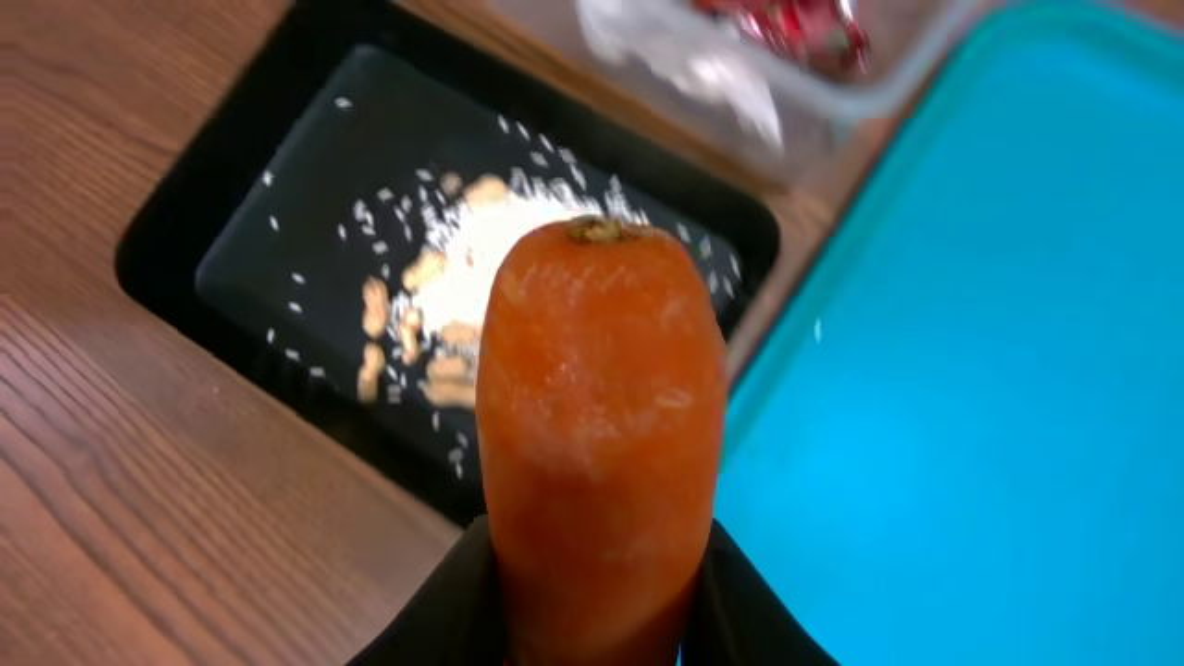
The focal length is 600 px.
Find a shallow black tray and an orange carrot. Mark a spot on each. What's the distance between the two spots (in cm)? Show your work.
Shallow black tray: pixel (206, 206), depth: about 30.8 cm
Orange carrot: pixel (596, 417), depth: about 6.7 cm
Gap across the image: about 21.4 cm
Depth gap = 30.8 - 6.7 = 24.1 cm
Total distance = sqrt(gap across the image^2 + depth gap^2) = sqrt(21.4^2 + 24.1^2) = 32.2 cm
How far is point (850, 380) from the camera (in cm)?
28.2
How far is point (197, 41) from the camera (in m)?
0.351
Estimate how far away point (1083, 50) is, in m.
0.296
